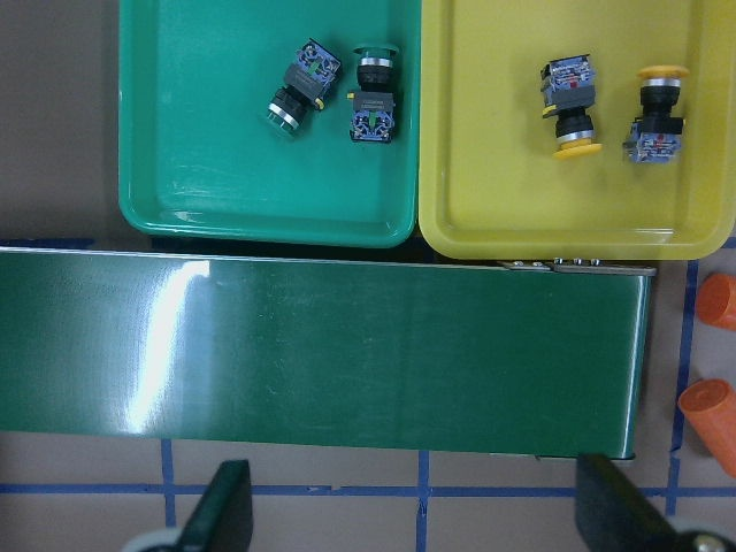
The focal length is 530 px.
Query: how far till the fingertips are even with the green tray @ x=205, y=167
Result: Approx. 32.4 cm.
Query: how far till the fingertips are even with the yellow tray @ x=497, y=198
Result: Approx. 32.2 cm.
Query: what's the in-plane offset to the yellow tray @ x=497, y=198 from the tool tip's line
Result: 9.8 cm to the right and 9.1 cm up, roughly.
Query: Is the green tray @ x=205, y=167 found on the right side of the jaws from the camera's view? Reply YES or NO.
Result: NO.
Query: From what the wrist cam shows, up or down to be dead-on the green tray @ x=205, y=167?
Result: Up, in its own frame.
